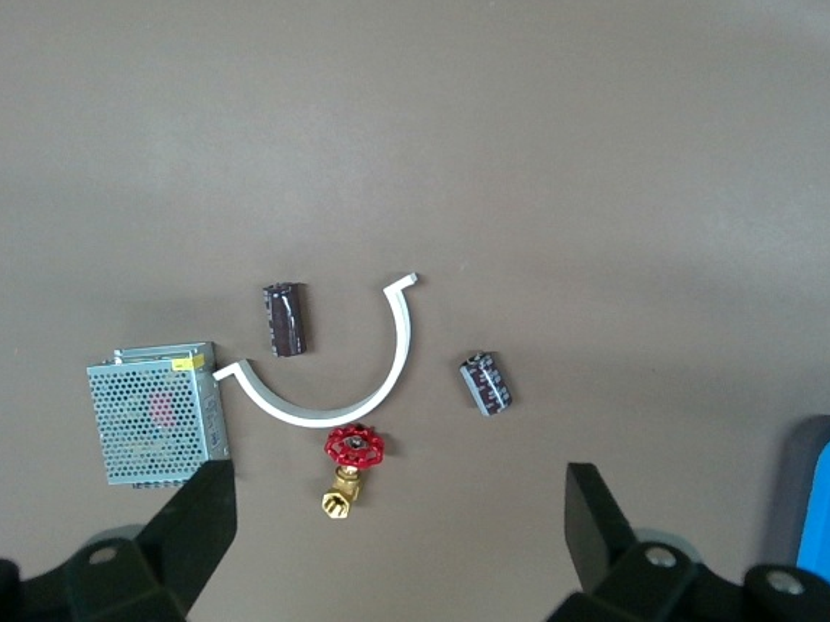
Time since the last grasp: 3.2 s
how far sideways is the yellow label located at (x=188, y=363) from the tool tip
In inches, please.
left by 7.9 inches
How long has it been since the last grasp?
It has been 3.2 seconds since the last grasp.
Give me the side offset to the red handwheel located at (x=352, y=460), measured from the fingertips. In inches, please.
left by 2.4 inches
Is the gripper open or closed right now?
The gripper is open, with a wide gap between its two black fingers.
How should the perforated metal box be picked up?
Grip it firmly by its solid sides and keep it level, since it looks like a boxy electrical unit.
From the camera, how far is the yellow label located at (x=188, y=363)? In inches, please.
roughly 18.8 inches
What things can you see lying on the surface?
Perforated metal box, white curved piece, two dark cylinders, brass valve, part of a blue object
